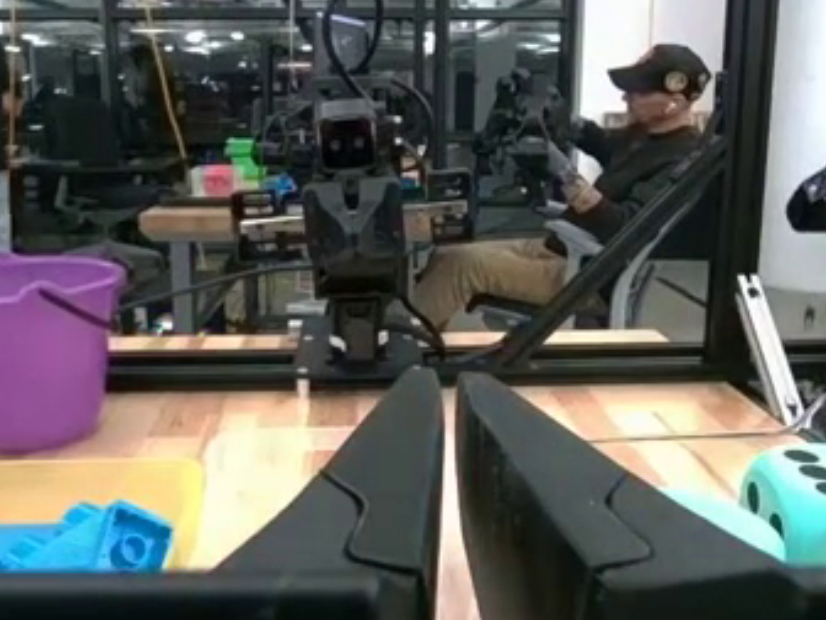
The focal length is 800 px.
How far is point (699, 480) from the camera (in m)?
0.581
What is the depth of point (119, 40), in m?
4.629
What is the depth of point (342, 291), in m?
0.766
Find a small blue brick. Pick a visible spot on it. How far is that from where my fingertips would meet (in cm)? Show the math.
Where the fingertips would meet: pixel (452, 410), depth ≈ 11.0 cm
Small blue brick: pixel (136, 547), depth ≈ 37.3 cm
Forward = object depth − fingertip depth = 37.3 − 11.0 = 26.3 cm
Right of the fingertips ≈ -12.4 cm
Down from the fingertips ≈ 11.1 cm
Straight-line distance = √(forward² + right² + down²) = √(26.3² + (-12.4)² + 11.1²) = 31.1 cm
